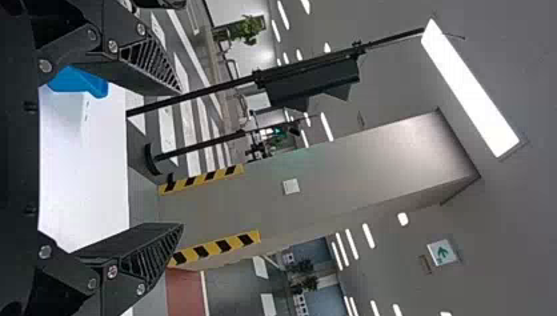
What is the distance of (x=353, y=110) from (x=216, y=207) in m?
3.36

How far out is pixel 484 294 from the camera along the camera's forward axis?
2.75m

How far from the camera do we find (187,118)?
14.065 feet

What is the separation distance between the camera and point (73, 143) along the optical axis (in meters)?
0.52

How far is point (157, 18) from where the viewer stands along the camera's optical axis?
165.70 inches

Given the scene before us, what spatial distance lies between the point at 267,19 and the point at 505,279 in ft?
23.93

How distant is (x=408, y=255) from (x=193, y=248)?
3441mm

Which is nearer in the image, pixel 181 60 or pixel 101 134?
pixel 101 134

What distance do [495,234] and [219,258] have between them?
2.36 meters

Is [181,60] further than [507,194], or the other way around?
[181,60]

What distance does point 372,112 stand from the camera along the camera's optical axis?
4254 millimetres

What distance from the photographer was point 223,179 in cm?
260.1

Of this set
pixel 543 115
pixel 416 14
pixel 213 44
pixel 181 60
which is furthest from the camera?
pixel 213 44

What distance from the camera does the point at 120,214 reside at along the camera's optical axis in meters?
0.60

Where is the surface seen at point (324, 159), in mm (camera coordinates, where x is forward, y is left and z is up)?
(2584, -411, -12)

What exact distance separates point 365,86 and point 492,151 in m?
2.36

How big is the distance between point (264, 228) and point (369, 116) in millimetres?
2817

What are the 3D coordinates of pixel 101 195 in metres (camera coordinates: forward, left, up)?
(0.553, 0.337, -0.071)

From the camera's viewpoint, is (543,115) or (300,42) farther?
(300,42)

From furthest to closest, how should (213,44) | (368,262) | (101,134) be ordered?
(213,44) > (368,262) > (101,134)

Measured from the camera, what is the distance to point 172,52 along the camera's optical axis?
14.810 ft

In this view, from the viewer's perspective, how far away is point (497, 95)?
6.541 ft

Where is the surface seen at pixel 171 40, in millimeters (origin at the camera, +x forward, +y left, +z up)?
(4673, 1734, 1900)
